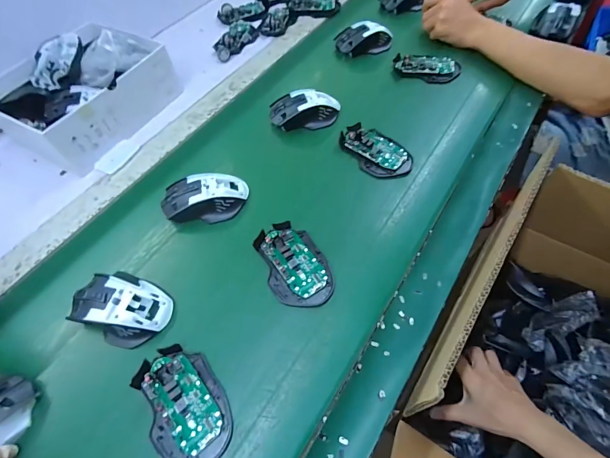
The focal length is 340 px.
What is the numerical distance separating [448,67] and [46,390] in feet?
2.441

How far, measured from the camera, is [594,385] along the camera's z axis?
0.442 meters

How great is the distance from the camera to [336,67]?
632mm

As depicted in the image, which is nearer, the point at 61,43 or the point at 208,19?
the point at 61,43

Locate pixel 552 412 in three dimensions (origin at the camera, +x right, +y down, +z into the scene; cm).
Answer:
(32.4, 24.0, 44.0)

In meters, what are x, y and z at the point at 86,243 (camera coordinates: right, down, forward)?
(-0.286, 0.019, 0.440)

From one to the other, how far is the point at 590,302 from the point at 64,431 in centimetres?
71.8

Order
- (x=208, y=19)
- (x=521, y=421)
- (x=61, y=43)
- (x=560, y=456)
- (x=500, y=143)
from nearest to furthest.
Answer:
(x=560, y=456) < (x=521, y=421) < (x=500, y=143) < (x=61, y=43) < (x=208, y=19)

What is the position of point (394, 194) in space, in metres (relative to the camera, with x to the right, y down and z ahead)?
(0.125, -0.049, 0.468)

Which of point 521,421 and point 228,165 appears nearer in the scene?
point 521,421

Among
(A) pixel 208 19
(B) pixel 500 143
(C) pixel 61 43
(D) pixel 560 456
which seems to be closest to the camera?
(D) pixel 560 456

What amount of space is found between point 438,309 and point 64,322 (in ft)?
1.396

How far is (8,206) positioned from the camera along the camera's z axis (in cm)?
50.2

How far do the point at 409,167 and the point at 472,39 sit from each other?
314 millimetres

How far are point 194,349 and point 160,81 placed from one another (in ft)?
1.434

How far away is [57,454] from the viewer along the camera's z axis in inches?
13.06

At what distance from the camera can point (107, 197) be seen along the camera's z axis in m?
0.496

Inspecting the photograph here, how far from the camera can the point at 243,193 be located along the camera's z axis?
18.36 inches

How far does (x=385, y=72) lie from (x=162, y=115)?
40.9cm

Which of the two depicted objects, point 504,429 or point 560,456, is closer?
point 560,456

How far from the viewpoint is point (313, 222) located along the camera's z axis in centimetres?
46.6

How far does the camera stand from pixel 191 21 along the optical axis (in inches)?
28.97

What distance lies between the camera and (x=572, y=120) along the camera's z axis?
75.4 cm
